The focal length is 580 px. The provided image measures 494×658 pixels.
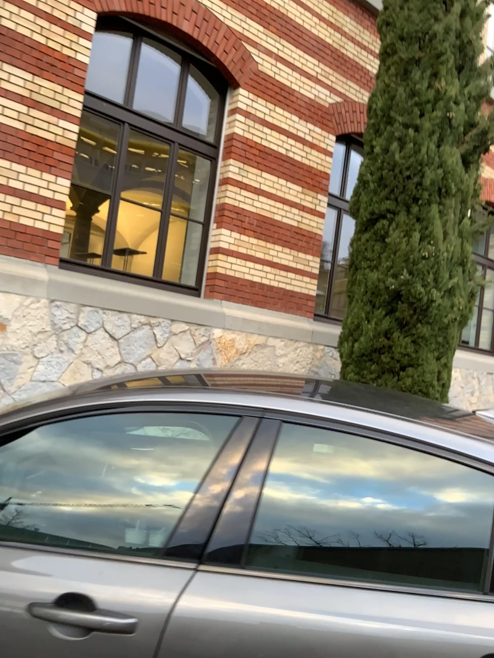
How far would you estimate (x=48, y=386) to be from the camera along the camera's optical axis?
4.85 m

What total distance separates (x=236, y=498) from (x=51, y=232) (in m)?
4.12

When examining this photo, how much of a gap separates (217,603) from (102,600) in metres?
0.26

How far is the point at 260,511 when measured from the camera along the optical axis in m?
1.41

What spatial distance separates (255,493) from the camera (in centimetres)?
146

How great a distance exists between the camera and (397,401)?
1654 millimetres

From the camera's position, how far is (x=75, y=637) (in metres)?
1.29

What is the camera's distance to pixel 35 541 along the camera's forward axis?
1.42m

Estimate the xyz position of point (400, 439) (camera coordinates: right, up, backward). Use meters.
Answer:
(0.39, -0.28, -1.47)

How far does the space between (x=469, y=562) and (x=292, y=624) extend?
0.46m

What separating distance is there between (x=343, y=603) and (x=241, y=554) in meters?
0.25

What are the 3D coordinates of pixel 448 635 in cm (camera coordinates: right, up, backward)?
(43, -65, -123)

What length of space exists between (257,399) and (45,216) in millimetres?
4007

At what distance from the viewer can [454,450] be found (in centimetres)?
148

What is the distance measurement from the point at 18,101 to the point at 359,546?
4707 millimetres

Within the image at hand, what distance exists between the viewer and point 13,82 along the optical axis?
15.5 ft

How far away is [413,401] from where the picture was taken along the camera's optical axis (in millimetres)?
1667

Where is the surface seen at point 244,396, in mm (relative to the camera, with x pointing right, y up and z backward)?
(-7, -184, -1565)
